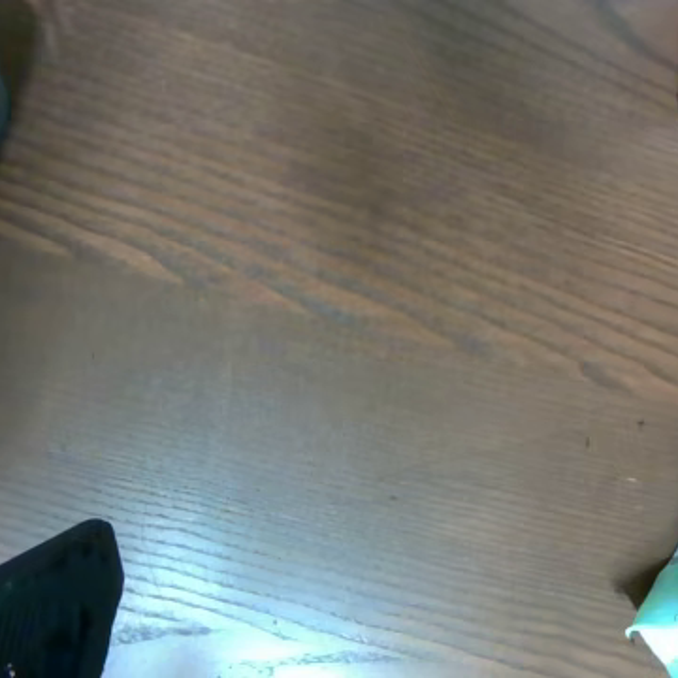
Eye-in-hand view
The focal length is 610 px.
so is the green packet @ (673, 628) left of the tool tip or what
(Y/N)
N
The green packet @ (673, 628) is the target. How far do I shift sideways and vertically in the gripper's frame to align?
right by 166 mm and down by 255 mm
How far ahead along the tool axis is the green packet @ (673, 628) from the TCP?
190 mm
